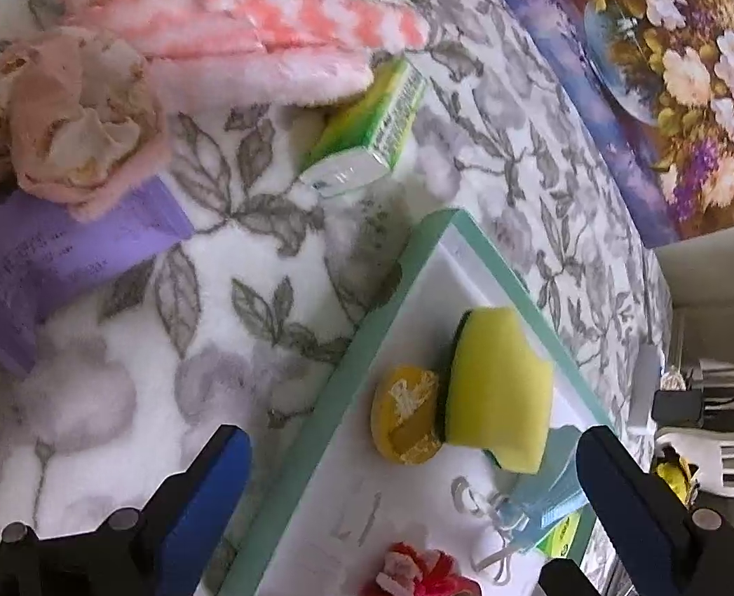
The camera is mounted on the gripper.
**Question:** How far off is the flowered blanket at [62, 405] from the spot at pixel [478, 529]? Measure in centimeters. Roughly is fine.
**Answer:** About 25 cm.

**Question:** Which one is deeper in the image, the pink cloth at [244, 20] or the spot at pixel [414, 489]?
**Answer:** The spot at pixel [414, 489] lies farther out.

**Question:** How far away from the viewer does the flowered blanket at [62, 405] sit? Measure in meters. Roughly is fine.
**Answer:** 0.12 m or so.

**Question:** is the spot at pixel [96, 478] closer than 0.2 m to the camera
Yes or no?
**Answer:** yes

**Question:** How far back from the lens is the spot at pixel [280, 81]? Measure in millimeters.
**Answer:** That's 152 mm.

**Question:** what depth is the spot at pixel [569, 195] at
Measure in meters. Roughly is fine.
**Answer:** 0.37 m from the camera.

